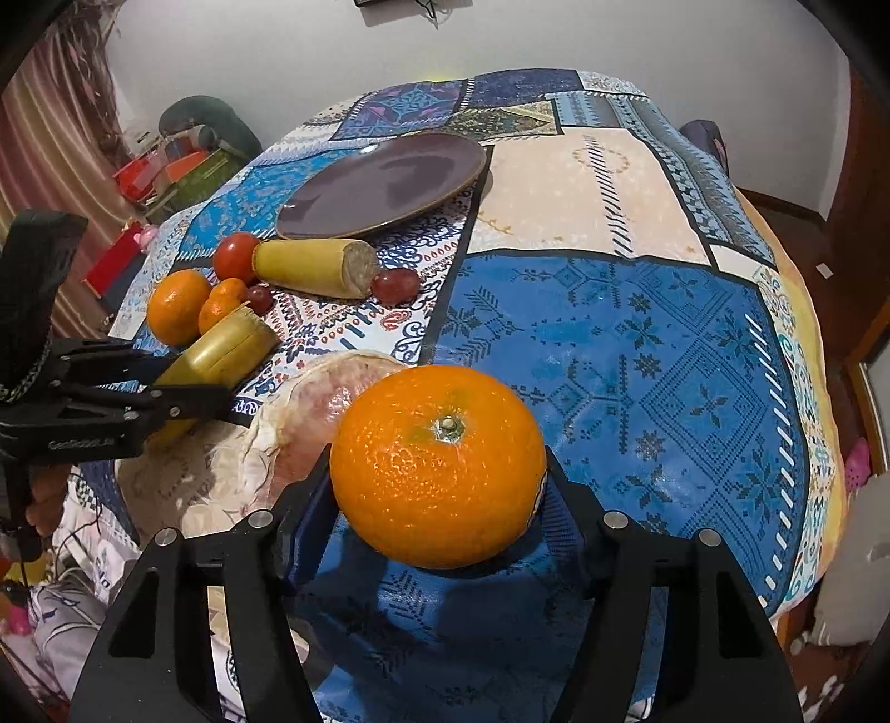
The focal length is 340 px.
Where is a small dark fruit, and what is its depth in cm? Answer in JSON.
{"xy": [394, 287], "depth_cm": 18.5}
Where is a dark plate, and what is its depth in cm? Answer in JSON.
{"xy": [390, 182], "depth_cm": 28.2}
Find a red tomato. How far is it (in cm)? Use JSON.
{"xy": [233, 257], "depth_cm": 23.1}
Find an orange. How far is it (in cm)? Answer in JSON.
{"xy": [440, 462], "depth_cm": 8.1}
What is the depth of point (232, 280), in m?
0.224
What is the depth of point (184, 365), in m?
0.159
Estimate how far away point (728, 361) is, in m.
0.124
